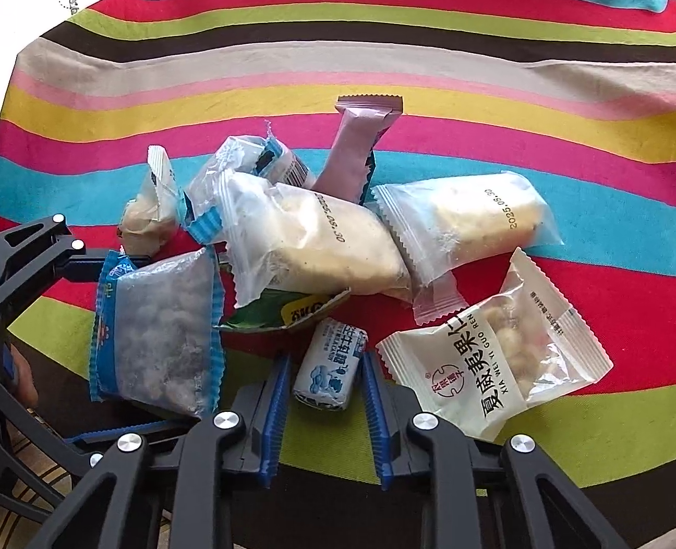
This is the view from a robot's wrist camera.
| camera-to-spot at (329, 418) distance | 11.9 cm. |
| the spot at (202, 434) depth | 6.7 cm. |
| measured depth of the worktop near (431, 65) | 23.5 cm. |
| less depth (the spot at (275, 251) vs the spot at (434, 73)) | The spot at (275, 251). |
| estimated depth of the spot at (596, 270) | 13.0 cm. |
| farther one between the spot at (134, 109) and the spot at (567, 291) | The spot at (134, 109). |
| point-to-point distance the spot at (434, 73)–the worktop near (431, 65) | 1.5 cm. |
